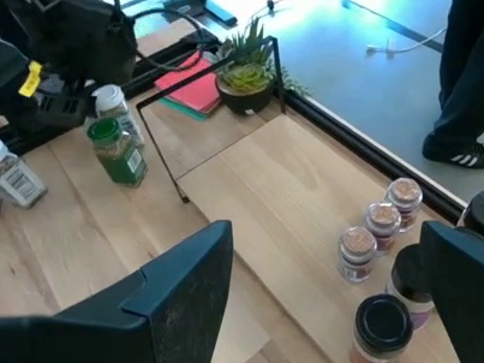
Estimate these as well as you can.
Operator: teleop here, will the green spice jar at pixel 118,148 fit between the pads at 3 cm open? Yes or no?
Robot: no
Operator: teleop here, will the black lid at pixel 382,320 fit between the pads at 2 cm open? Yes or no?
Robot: no
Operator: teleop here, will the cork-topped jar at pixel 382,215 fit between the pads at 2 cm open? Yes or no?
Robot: no
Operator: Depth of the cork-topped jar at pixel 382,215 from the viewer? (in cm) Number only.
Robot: 41.2
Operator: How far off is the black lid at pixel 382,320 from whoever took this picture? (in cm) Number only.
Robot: 30.1
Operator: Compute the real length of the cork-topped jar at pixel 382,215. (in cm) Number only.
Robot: 4.8
